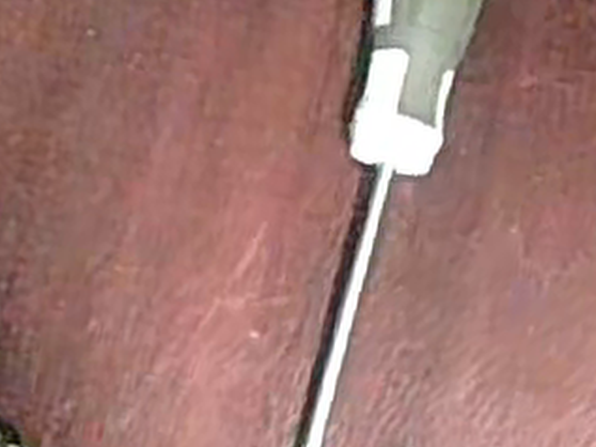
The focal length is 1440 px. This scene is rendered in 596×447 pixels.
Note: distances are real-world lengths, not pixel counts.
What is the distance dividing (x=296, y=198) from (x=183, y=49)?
53 millimetres

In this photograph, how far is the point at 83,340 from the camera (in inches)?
14.74

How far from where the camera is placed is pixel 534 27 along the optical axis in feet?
1.234

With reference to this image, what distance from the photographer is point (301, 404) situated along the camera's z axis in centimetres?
36.4

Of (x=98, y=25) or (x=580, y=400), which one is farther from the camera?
(x=98, y=25)

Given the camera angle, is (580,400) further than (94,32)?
No

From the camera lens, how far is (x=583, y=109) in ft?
1.219

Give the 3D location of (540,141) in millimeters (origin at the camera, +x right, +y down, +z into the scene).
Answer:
(63, -21, 371)

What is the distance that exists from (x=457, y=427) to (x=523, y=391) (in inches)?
0.73

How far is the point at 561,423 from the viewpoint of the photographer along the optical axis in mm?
353

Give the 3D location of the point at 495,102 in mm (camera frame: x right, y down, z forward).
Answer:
(51, -32, 373)

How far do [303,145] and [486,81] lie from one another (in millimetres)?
51

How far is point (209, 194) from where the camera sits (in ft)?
1.245

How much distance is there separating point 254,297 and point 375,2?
0.081 meters

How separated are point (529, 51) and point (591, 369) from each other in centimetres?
8.5

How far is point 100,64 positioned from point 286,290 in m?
0.082

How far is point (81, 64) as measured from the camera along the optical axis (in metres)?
0.395

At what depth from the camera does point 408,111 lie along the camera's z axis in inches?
13.95

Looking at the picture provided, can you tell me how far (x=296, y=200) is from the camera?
0.375 m

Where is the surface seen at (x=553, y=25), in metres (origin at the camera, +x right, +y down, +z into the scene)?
(0.067, -0.052, 0.375)
